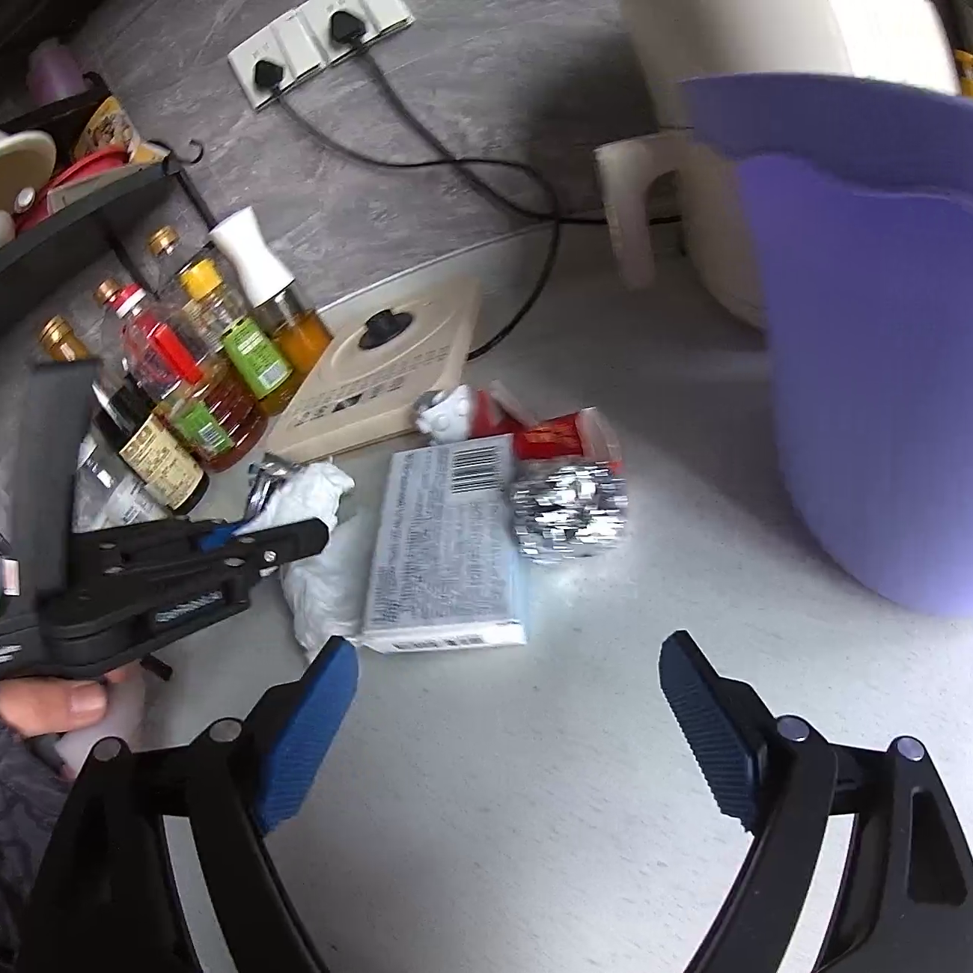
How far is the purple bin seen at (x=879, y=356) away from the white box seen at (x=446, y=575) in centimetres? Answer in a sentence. The Euclidean distance from the purple bin seen at (x=879, y=356) to the white box seen at (x=446, y=575) measures 16.3 cm.
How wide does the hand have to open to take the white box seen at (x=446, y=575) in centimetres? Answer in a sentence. The real width of the white box seen at (x=446, y=575) is roughly 6.0 cm.
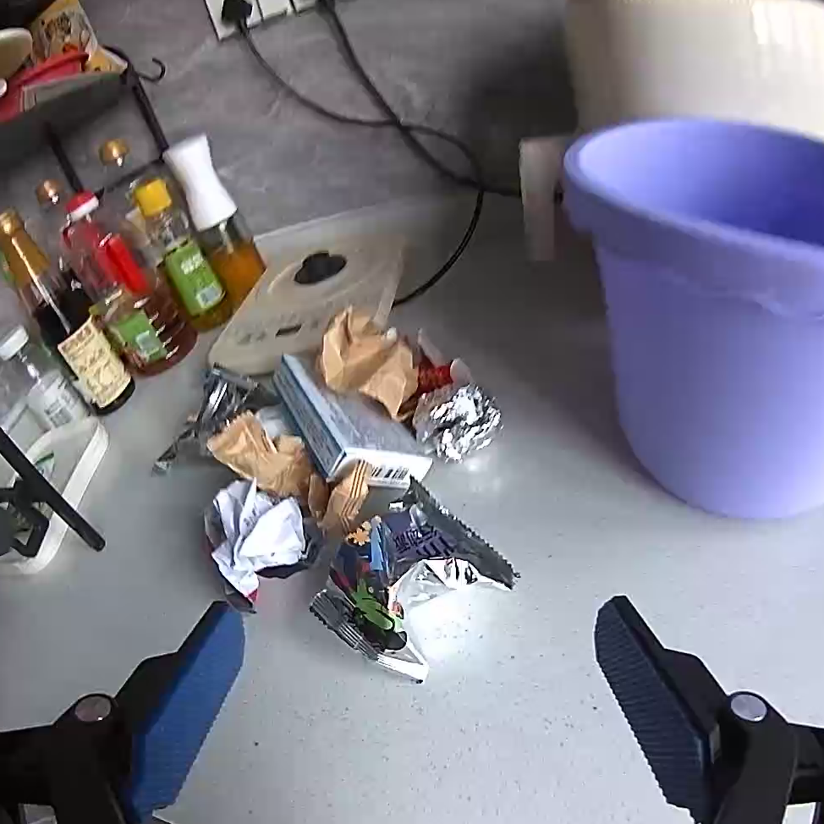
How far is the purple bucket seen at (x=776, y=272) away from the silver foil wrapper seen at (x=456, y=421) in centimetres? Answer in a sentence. The Euclidean distance from the purple bucket seen at (x=776, y=272) to the silver foil wrapper seen at (x=456, y=421) measures 19.7 cm.
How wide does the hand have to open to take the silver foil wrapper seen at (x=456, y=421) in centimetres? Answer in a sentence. The real width of the silver foil wrapper seen at (x=456, y=421) is roughly 4.9 cm.
